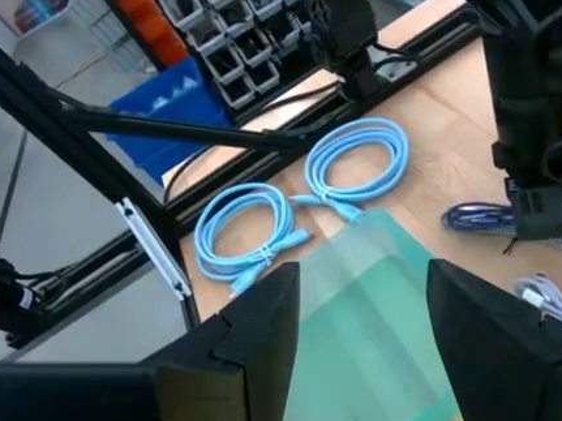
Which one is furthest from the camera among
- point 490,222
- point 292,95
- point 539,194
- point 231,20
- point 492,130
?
point 231,20

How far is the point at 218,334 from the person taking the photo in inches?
2.64

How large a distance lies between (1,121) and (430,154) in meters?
4.902

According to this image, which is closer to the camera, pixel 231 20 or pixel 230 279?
pixel 230 279

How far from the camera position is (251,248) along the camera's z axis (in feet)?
1.829

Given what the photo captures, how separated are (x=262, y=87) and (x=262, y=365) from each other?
234.5 cm

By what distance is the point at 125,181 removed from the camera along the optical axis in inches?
22.40

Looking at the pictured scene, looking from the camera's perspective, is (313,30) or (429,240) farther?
(313,30)

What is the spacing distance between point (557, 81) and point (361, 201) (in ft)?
0.958

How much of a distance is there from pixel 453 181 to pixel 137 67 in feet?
8.368

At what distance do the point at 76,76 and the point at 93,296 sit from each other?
4286mm

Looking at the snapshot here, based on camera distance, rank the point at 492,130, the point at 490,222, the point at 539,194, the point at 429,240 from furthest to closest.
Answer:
the point at 492,130 → the point at 429,240 → the point at 490,222 → the point at 539,194

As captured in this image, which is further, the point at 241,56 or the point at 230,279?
the point at 241,56

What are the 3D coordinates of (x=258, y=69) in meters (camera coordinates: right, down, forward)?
(-0.116, -0.764, 2.293)

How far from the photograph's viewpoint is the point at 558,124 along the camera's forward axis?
28.3cm

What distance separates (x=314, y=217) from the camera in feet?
1.773

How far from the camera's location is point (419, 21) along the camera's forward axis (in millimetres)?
703

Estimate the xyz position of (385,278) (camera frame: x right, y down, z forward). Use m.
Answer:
(0.111, 0.071, 0.437)

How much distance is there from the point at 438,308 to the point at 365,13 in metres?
0.509

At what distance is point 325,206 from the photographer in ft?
1.778

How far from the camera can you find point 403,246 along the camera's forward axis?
1.385 feet

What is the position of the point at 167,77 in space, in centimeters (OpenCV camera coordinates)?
(-64.9, -77.0, 248.9)

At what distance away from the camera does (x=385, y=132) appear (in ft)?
1.814
